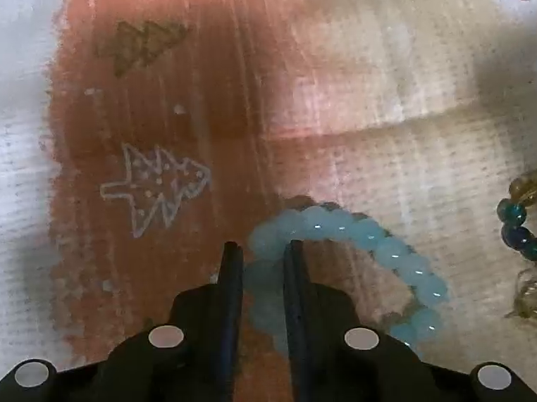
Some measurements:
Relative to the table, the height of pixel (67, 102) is 0 cm.
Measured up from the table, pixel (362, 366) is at 7 cm.
